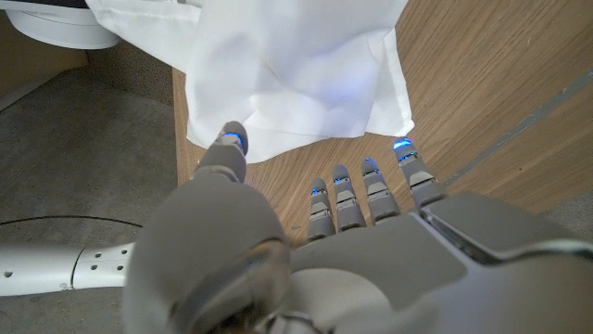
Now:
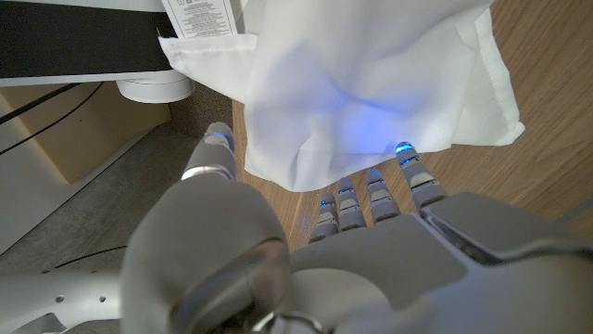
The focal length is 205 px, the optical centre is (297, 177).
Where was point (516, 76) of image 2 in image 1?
[411, 85]
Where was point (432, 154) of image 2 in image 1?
[352, 139]
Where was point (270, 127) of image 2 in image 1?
[212, 103]
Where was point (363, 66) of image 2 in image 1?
[296, 61]
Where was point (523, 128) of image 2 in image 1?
[414, 125]
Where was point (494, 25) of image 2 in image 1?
[398, 43]
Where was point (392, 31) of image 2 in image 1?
[319, 37]
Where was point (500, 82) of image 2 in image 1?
[400, 88]
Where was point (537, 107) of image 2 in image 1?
[423, 110]
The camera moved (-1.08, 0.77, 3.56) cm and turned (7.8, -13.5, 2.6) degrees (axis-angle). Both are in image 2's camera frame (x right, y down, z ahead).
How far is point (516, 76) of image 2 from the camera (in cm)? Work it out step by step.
Same point in image 1: (411, 85)
Lens distortion: small, but non-square pixels can throw off triangulation
Depth ≈ 19.3 cm
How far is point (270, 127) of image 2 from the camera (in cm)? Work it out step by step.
Same point in image 1: (212, 103)
Lens distortion: small, but non-square pixels can throw off triangulation
Depth ≈ 19.5 cm
